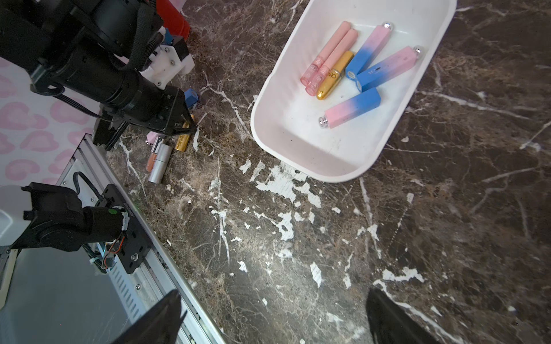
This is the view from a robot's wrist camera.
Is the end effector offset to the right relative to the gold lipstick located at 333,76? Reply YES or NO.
NO.
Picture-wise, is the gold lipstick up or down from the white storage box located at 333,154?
up
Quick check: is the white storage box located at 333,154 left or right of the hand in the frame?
right
